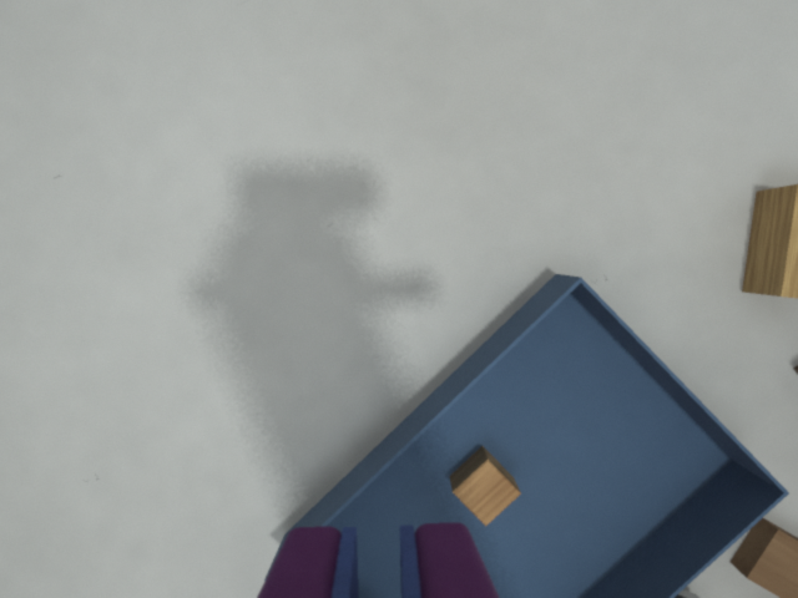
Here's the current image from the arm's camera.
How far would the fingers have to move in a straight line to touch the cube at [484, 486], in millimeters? Approx. 297 millimetres
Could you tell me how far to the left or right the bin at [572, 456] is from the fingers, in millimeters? 117 millimetres right
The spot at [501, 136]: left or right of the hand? Right
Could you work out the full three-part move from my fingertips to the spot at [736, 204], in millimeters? 214 millimetres right, 77 millimetres up and 304 millimetres forward
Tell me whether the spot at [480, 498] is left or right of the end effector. Right
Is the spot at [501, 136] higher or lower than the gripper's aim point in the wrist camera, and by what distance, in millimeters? 119 millimetres up
